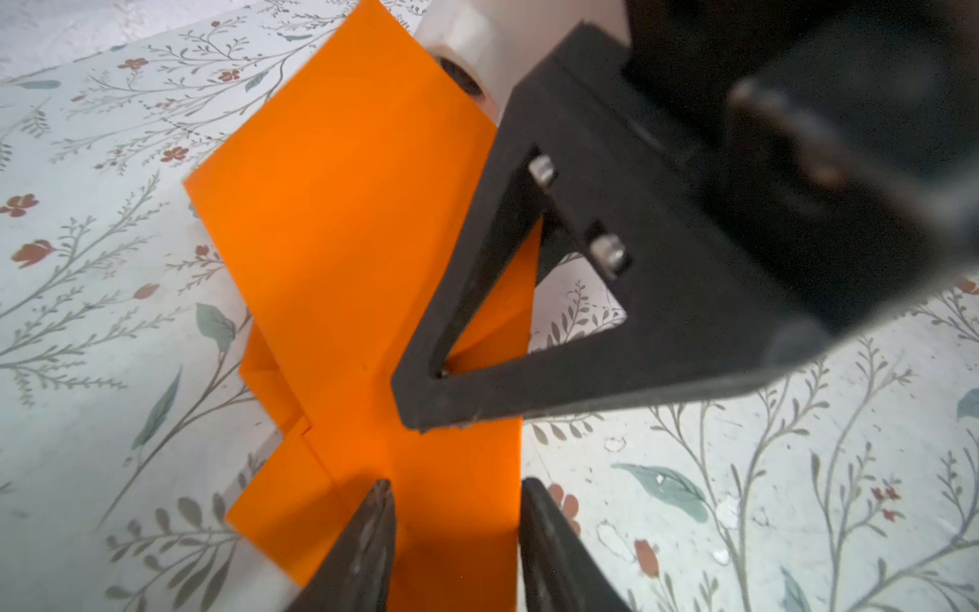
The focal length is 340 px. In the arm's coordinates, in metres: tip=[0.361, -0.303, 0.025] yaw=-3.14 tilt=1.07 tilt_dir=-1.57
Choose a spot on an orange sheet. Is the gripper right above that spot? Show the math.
Orange sheet: pixel (331, 196)
Going straight down, the gripper lands at: (457, 500)
Gap right in the image ≈ -0.044 m
Gap up in the image ≈ 0.085 m
Image right, in the arm's axes = (cos(yaw), sin(yaw)) = (cos(-3.14), sin(-3.14)) = (-1.000, -0.002)
Image up, in the arm's axes = (-sin(yaw), cos(yaw)) = (0.002, -1.000)
Move = gap right * image right + gap up * image up = -0.044 * (-1.000, -0.002) + 0.085 * (0.002, -1.000) = (0.044, -0.085) m
Target = tip + move = (0.361, -0.303) + (0.044, -0.085) = (0.405, -0.388) m
Length of the move = sqrt(0.044^2 + (-0.085)^2) = 0.096 m
Lined up (within 0.02 m)? 0.096 >= 0.02, so no
